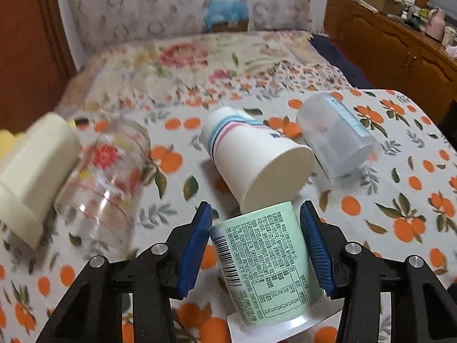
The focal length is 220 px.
[request] When you look at this photo, can you tell me which of the two, the orange-print cloth at (415,201) or the white paper cup at (264,168), is positioned farther away from the camera that took it?
a: the white paper cup b: the orange-print cloth
[reply] b: the orange-print cloth
[request] Could you tell me how long the white paper cup at (264,168) is in the real world?
a: 14.4 cm b: 9.9 cm
[reply] b: 9.9 cm
[request] Planning a pinch grasp on the white paper cup at (264,168): how wide is it?
a: 2.5 cm b: 5.7 cm c: 3.8 cm
[reply] b: 5.7 cm
